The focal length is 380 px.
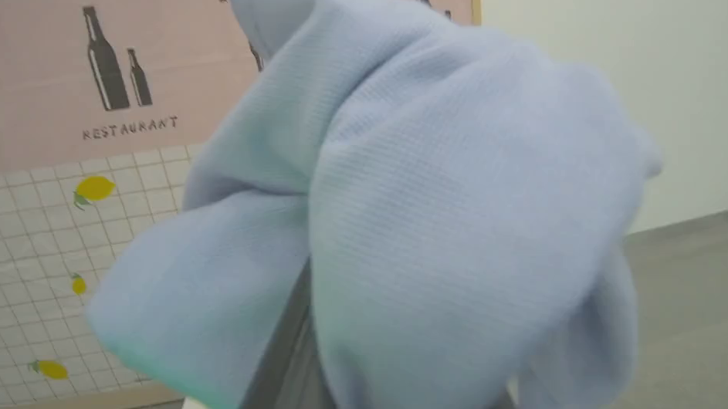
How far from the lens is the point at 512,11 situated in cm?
88.3

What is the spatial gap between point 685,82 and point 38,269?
171.6 centimetres

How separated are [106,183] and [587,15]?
1189mm

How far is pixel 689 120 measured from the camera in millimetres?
1116

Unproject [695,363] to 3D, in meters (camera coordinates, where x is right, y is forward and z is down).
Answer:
(0.396, 0.455, 0.191)

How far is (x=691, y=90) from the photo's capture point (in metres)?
1.071

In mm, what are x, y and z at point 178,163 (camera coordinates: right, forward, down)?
(-362, 726, -80)

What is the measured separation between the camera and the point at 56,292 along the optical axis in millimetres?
788

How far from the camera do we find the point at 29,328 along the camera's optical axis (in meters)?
0.812

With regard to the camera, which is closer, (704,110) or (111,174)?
(111,174)

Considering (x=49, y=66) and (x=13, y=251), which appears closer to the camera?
(x=49, y=66)

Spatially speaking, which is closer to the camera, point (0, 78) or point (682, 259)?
point (0, 78)

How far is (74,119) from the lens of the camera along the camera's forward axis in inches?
26.04

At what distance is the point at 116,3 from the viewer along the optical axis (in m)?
0.600

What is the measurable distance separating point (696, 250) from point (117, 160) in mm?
1647

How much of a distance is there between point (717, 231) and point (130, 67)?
1.795m

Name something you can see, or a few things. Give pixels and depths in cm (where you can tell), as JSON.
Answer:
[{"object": "bunched garment", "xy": [448, 191]}, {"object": "pink restaurant poster", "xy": [24, 68], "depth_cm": 61.3}]

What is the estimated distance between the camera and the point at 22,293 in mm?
777
